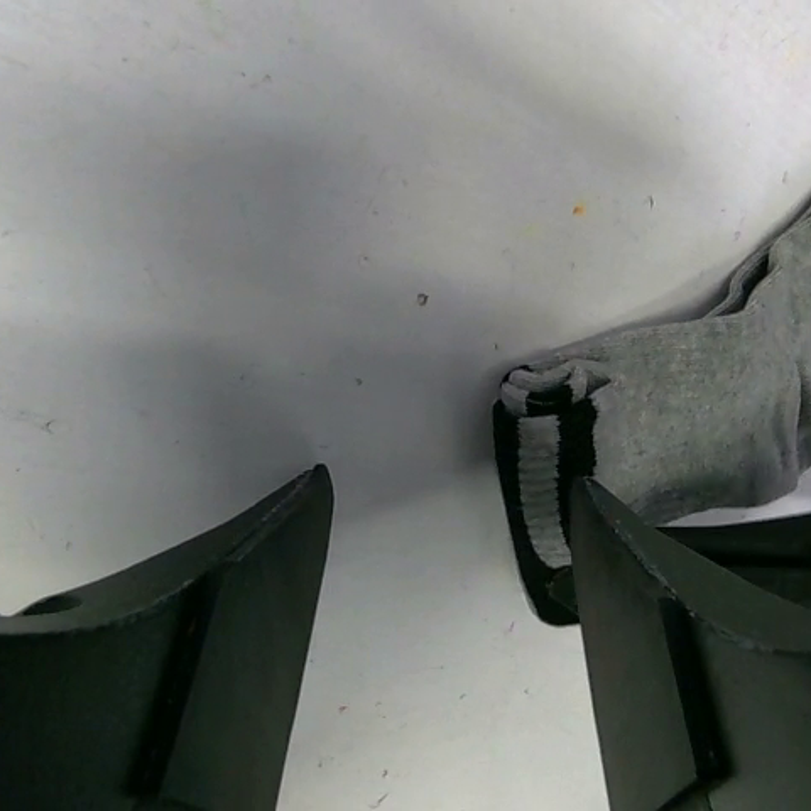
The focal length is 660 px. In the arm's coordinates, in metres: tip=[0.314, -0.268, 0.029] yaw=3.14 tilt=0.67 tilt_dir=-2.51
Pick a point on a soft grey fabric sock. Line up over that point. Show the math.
Soft grey fabric sock: pixel (693, 414)
Where the gripper would land: (412, 451)
Error right in the image ≈ 0.087 m
Error up in the image ≈ -0.009 m (as if seen from straight overhead; perspective puts the point's pixel above the landing spot)
Image right, in the arm's axes = (cos(yaw), sin(yaw)) = (cos(3.14), sin(3.14)) = (-1.000, 0.002)
Image up, in the arm's axes = (-sin(yaw), cos(yaw)) = (-0.002, -1.000)
Move = error right × image right + error up × image up = 0.087 × (-1.000, 0.002) + (-0.009) × (-0.002, -1.000) = (-0.087, 0.009) m
New position = tip + move = (0.314, -0.268) + (-0.087, 0.009) = (0.227, -0.259) m
Distance to move = √((-0.087)² + 0.009²) = 0.087 m
Lined up already (within 0.02 m)? 0.087 ≥ 0.02, so no
